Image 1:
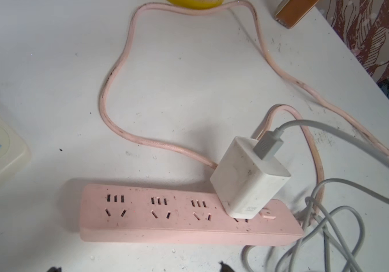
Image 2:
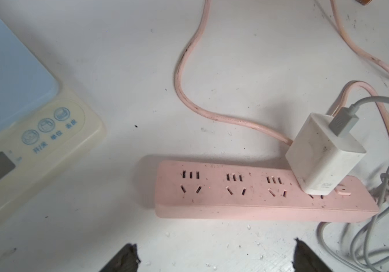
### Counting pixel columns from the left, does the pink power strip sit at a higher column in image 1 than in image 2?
no

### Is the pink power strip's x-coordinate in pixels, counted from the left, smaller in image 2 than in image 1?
no

